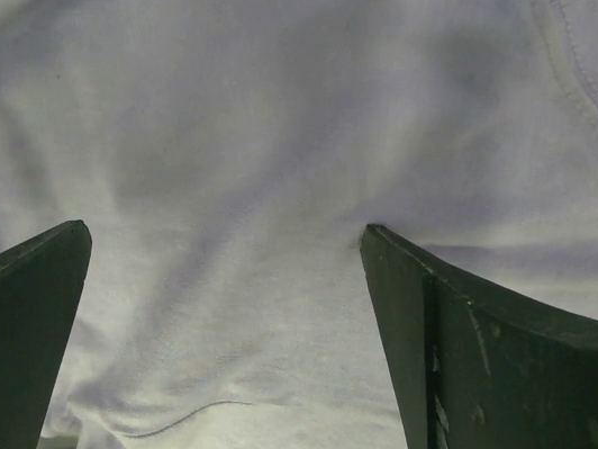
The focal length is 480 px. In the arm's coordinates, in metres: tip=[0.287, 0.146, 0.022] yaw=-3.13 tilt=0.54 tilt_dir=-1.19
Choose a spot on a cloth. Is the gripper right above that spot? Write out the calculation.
Cloth: pixel (236, 82)
Spot straight below the gripper: (233, 223)
Error right in the image ≈ 0.003 m
Error up in the image ≈ 0.045 m
Image right, in the arm's axes = (cos(yaw), sin(yaw)) = (cos(-3.13), sin(-3.13)) = (-1.000, -0.012)
Image up, in the arm's axes = (-sin(yaw), cos(yaw)) = (0.012, -1.000)
Move = error right × image right + error up × image up = 0.003 × (-1.000, -0.012) + 0.045 × (0.012, -1.000) = (-0.002, -0.045) m
Target = tip + move = (0.287, 0.146) + (-0.002, -0.045) = (0.285, 0.101) m
Distance to move = √((-0.002)² + (-0.045)²) = 0.045 m
Lined up (within 0.02 m)? 0.045 ≥ 0.02, so no
